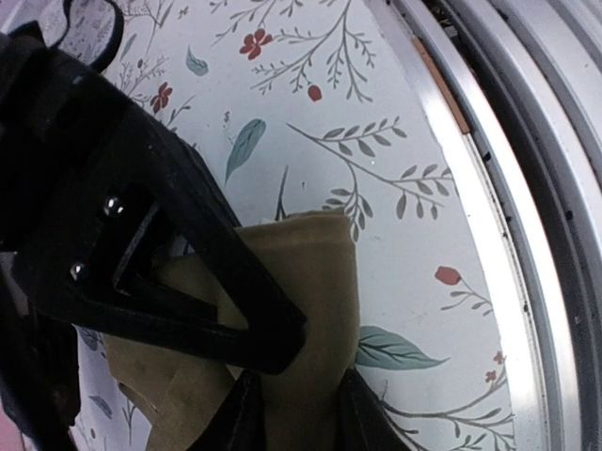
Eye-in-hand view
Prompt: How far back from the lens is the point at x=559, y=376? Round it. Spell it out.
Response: Nine centimetres

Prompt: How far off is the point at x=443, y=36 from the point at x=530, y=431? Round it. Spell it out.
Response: Seventeen centimetres

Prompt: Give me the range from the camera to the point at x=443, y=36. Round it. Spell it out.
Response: Twelve centimetres

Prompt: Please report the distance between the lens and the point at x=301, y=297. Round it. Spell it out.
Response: Eight centimetres

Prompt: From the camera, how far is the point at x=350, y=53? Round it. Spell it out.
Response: Twelve centimetres

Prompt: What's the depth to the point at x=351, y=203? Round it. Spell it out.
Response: Eleven centimetres

